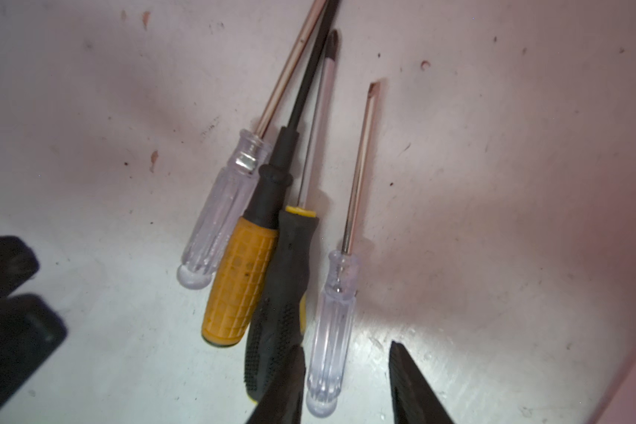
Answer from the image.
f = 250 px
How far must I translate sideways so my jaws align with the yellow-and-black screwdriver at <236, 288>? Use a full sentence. The left/right gap between the gripper fingers and the yellow-and-black screwdriver at <236, 288> measures 4.5 centimetres to the left.
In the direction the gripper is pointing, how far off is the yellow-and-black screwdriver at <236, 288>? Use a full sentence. The along-axis distance from the fingertips to the yellow-and-black screwdriver at <236, 288> works out to 2.2 centimetres.
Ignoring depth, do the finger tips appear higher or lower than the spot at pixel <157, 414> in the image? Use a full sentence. In the image, the finger tips appear higher than the spot at pixel <157, 414>.
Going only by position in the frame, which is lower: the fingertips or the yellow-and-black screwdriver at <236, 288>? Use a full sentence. The fingertips are lower in the frame.
